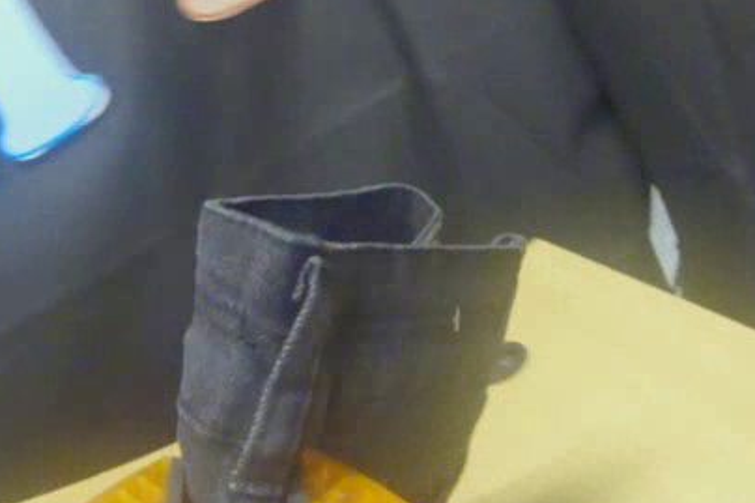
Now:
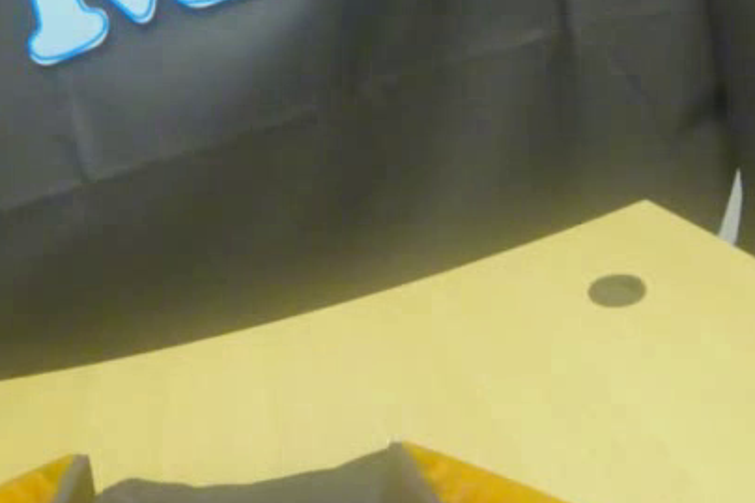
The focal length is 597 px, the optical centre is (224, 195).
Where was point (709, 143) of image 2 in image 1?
[609, 152]
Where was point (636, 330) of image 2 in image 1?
[517, 404]
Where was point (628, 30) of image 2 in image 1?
[486, 56]
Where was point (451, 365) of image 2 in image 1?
hidden
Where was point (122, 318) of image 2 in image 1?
[59, 454]
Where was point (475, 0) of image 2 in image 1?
[308, 74]
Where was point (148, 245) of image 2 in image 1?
[58, 386]
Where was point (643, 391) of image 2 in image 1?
[525, 489]
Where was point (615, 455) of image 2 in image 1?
out of view
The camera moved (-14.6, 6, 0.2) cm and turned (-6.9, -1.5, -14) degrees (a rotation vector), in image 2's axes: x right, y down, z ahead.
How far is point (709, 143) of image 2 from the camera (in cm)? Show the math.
Same point in image 1: (609, 152)
Lens distortion: too large to triangulate
Estimated depth ~ 62.1 cm
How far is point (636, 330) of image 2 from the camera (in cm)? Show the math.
Same point in image 1: (517, 404)
Lens distortion: too large to triangulate
Estimated depth ~ 38.8 cm
